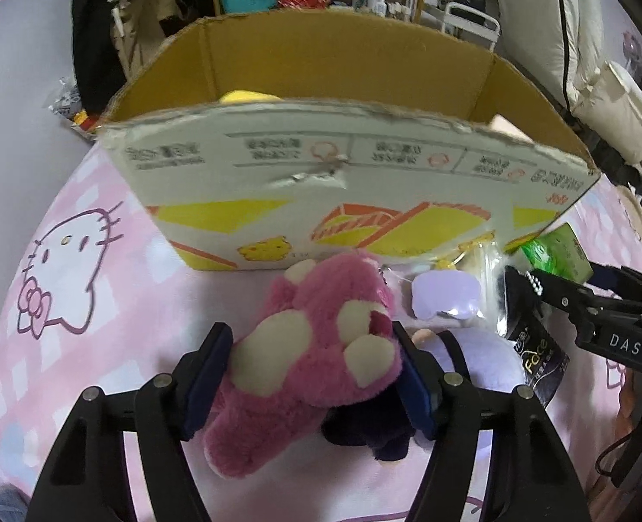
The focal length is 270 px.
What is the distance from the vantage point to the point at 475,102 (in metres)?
0.189

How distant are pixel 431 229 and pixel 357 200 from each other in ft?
0.163

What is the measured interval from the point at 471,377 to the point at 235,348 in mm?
103

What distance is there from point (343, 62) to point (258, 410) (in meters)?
0.225

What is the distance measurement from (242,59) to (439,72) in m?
0.159

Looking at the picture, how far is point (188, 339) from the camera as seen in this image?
0.136m

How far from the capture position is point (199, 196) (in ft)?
0.292

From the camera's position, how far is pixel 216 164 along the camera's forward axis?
76 mm

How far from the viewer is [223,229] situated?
111 mm

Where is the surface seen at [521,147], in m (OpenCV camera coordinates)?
(0.075, -0.041, 0.071)

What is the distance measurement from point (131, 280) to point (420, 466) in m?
0.217

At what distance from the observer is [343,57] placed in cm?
15.9

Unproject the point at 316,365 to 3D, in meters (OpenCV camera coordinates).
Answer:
(-0.002, 0.037, 0.091)

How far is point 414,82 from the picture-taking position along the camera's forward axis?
0.586ft

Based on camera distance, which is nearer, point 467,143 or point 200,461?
point 467,143

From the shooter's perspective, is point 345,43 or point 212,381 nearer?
point 212,381

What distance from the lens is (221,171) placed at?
79 millimetres

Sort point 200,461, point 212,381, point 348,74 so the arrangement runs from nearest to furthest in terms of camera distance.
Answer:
point 212,381 < point 200,461 < point 348,74

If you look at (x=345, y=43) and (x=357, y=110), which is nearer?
(x=357, y=110)

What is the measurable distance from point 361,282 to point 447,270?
6.7cm

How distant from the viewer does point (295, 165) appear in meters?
0.081

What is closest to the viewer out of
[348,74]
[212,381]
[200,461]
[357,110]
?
[357,110]

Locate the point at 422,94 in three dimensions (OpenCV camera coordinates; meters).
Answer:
(0.091, -0.145, 0.189)
